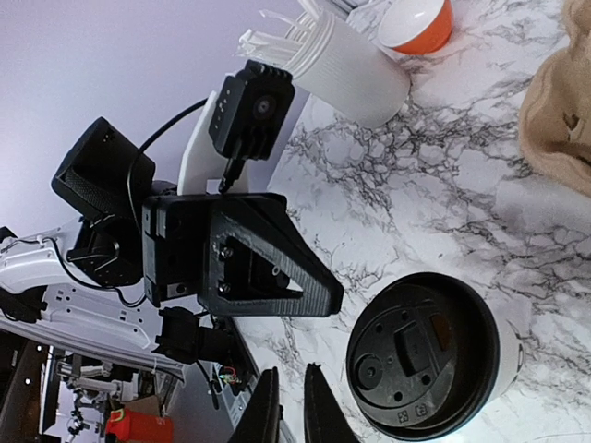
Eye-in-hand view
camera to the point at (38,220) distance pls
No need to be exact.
54 centimeters

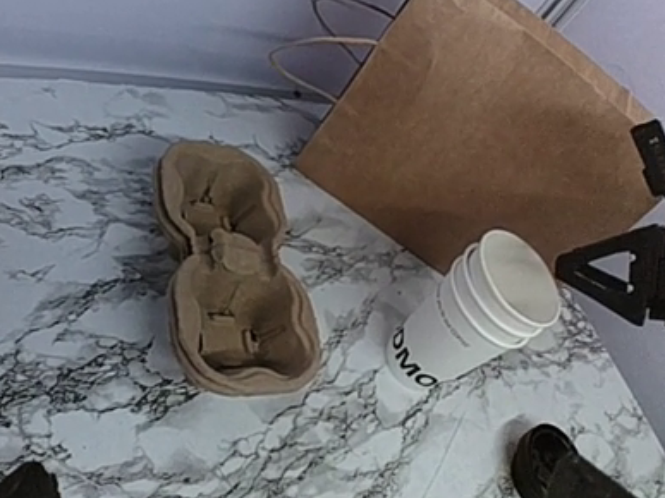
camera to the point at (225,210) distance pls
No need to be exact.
49 centimeters

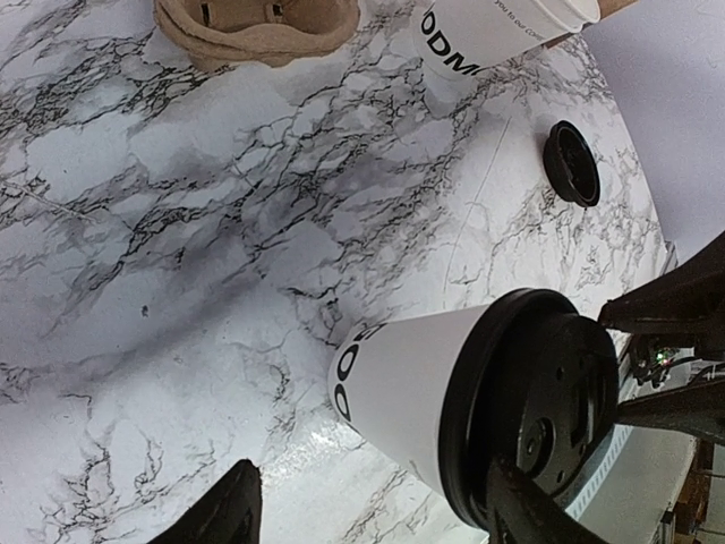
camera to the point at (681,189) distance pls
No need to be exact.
48 centimeters

